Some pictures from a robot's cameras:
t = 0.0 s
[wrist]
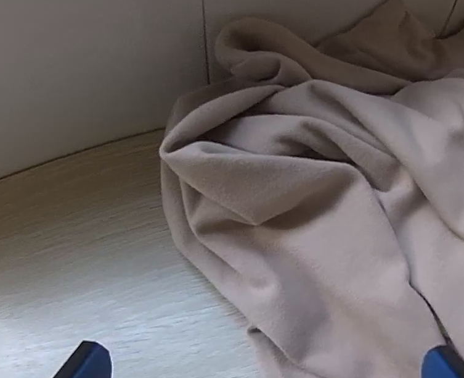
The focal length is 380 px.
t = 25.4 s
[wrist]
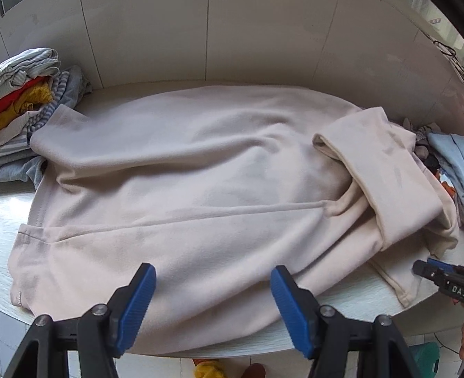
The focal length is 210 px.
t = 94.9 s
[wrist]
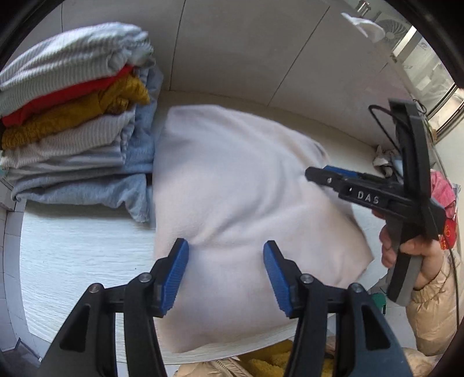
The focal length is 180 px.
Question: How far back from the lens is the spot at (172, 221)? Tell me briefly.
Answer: It's 143 millimetres away.

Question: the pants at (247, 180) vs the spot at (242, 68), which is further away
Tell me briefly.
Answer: Probably the spot at (242, 68).

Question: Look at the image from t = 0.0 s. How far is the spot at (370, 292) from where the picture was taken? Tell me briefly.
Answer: The camera is 170 millimetres from the spot at (370, 292).

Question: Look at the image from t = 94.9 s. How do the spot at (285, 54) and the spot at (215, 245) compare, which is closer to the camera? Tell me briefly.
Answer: Pretty sure it's the spot at (215, 245).

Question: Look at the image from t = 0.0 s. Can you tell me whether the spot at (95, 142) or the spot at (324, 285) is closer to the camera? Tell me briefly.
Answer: It's the spot at (324, 285).

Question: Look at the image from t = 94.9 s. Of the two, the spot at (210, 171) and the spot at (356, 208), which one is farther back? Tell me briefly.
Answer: Looks like the spot at (356, 208).

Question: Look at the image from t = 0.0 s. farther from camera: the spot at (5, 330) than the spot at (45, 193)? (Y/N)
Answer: N

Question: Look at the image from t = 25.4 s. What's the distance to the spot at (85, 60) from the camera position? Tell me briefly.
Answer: It's about 269 millimetres away.

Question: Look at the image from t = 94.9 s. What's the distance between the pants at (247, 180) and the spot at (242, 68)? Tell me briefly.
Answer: I'd say 237 millimetres.

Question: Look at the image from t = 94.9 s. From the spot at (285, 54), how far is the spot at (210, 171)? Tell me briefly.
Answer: Roughly 270 millimetres in a straight line.

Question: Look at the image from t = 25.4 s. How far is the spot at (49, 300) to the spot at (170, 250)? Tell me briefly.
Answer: Close to 127 millimetres.

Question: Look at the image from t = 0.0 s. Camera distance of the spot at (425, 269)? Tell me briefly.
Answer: Depth: 167 millimetres.

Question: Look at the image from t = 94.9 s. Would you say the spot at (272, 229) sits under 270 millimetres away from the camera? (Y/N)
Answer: Y

